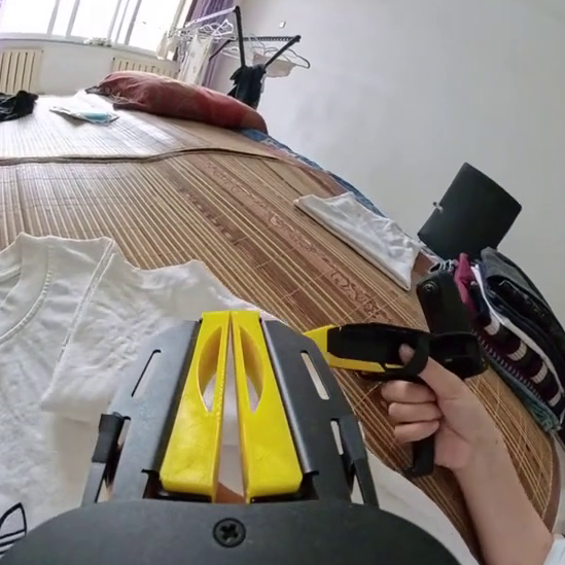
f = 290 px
Operator: What's the range from the camera to pixel (260, 516)? [cm] Answer in JSON.
Robot: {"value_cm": 4.6}
Operator: Need depth of pixel (252, 81) from the camera. [cm] Answer in JSON.
Robot: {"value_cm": 269.9}
Operator: Estimate depth: pixel (144, 146). [cm] Answer in JSON.
Robot: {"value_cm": 74.5}
Operator: How far does pixel (82, 444) lie from the point of view of this shot? [cm] Answer in JSON.
Robot: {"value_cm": 17.8}
Operator: pixel (306, 404) further from lens than pixel (245, 96)
Answer in JSON.
Robot: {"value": false}
